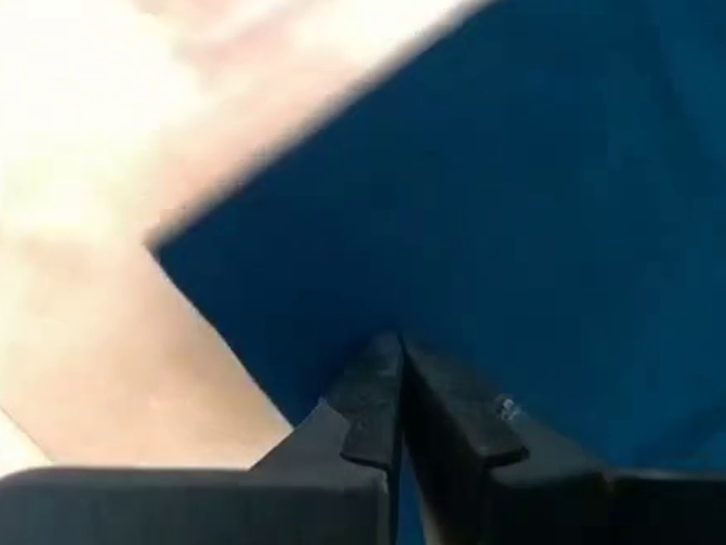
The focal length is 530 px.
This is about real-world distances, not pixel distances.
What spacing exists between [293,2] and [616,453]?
12.9 centimetres

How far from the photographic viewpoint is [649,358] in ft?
0.441

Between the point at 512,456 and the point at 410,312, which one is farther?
the point at 410,312

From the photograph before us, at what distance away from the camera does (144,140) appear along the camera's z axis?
0.329 feet

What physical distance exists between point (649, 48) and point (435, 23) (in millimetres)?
53

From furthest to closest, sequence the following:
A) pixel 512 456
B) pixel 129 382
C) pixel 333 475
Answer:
pixel 129 382 → pixel 512 456 → pixel 333 475

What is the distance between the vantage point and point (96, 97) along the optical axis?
0.098 meters

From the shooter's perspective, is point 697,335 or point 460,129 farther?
point 697,335

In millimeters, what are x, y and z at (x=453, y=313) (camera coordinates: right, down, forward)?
(20, 9, 120)

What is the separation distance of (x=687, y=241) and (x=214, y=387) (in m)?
0.118

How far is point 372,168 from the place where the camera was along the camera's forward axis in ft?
0.368

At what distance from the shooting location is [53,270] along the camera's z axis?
9.9cm

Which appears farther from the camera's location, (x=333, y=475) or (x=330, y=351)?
(x=330, y=351)

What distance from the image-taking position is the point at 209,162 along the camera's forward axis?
104mm

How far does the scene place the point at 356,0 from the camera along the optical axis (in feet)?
0.353

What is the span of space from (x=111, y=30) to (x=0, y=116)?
25mm

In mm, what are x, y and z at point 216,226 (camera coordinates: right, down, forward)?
(-29, -9, 105)

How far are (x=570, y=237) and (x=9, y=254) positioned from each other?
4.64 inches

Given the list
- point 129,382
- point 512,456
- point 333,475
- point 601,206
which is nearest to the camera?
point 333,475

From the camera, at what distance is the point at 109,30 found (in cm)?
9.7

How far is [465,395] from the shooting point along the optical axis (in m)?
0.077

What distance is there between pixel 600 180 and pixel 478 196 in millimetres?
31

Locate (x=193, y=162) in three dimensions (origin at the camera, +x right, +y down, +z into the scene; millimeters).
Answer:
(-33, -21, 103)
